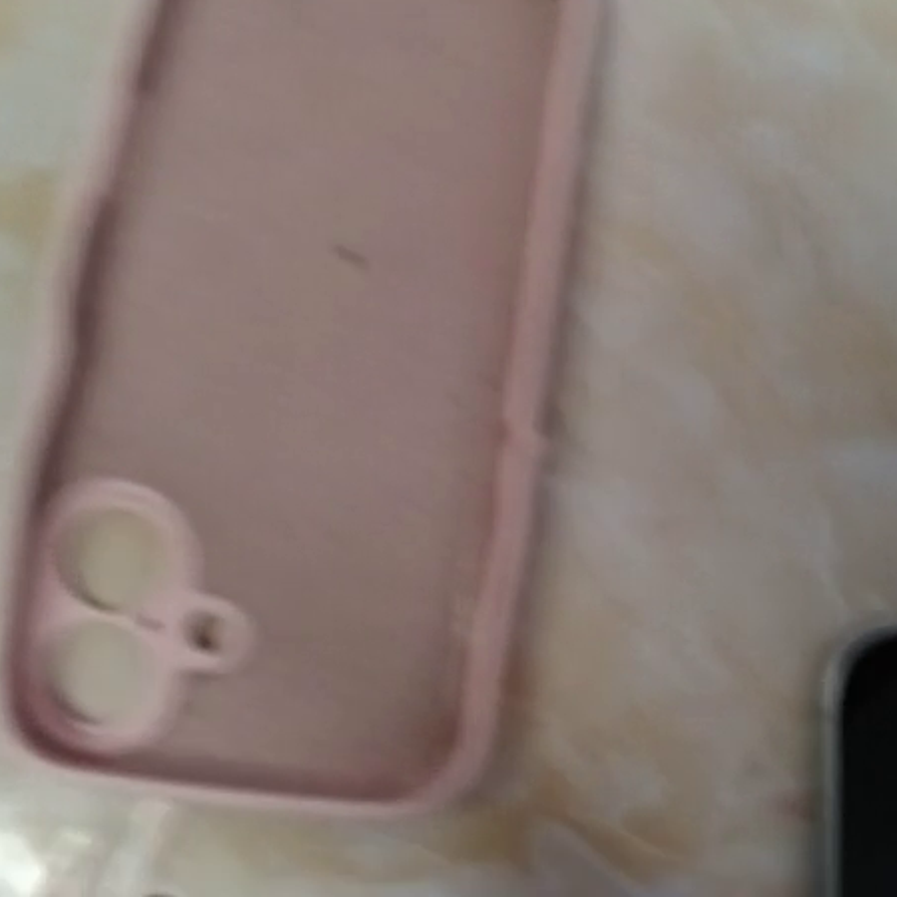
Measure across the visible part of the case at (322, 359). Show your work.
Physical span: about 7.9 cm
Edges: (73, 319), (549, 396)
Span in the image = sqrt((549 - 73)^2 + (396 - 319)^2) = 482 px
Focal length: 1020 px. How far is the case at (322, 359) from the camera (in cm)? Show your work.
Depth = focal length * physical span / span in the image = 1020 * 7.9 / 482 = 16.7 cm
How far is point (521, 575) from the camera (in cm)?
16.4
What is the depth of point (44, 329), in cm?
15.0
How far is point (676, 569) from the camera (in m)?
0.171
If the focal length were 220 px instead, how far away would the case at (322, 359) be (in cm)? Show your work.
Depth = focal length * physical span / span in the image = 220 * 7.9 / 482 = 3.6 cm
